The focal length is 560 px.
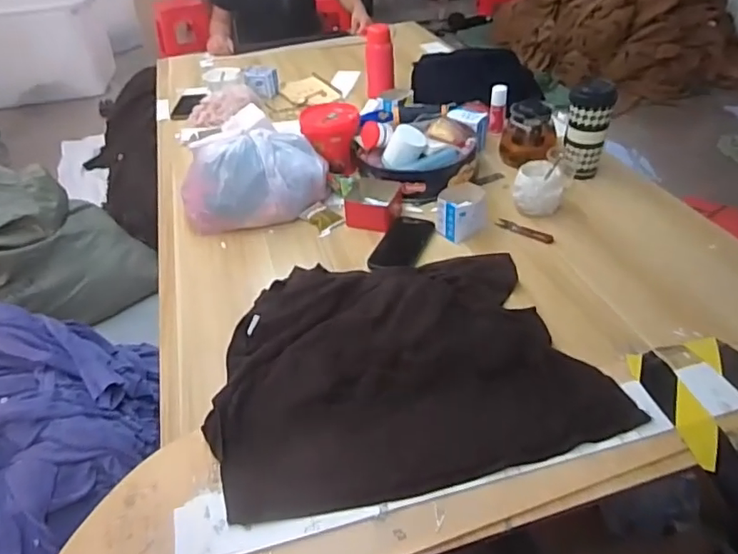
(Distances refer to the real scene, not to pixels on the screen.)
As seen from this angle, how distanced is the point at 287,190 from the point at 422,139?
320mm

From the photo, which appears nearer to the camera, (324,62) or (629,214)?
(629,214)

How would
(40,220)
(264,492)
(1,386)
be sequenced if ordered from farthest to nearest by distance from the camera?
1. (40,220)
2. (1,386)
3. (264,492)

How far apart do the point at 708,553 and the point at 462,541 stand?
923mm

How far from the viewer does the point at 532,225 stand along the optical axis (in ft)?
3.557

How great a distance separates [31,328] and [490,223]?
109.5 centimetres

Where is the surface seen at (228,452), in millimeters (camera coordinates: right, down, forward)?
(-173, 217, 691)

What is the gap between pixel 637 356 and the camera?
2.642 feet

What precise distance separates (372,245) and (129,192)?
1798 mm

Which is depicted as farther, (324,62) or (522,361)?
(324,62)

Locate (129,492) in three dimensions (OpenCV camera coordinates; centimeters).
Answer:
(-28.7, 25.8, 67.3)

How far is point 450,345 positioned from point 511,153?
638 millimetres

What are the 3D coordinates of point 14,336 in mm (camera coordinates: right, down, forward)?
(-833, 140, 1318)

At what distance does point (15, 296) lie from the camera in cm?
177.6

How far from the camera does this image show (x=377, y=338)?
31.39 inches

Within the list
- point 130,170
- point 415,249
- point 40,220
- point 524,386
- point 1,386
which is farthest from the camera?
point 130,170

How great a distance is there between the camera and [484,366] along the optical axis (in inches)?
29.63

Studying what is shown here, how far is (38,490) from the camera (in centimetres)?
111.3

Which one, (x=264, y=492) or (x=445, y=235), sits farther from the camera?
(x=445, y=235)

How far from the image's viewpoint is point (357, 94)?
175.4 cm

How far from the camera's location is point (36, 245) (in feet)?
6.003

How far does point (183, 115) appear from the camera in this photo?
1641mm

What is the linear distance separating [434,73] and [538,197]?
709 mm
